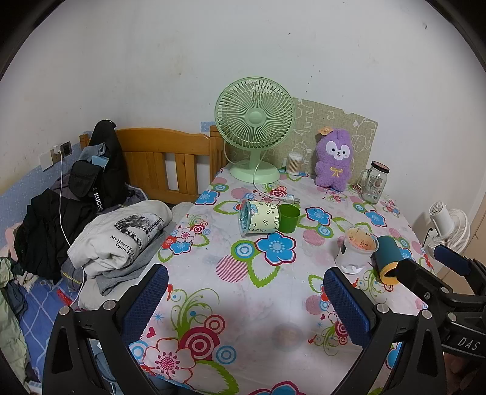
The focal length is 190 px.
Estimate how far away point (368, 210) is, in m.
0.521
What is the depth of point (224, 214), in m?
0.443
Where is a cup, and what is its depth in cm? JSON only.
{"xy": [289, 213], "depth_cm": 41.7}
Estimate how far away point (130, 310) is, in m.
0.063
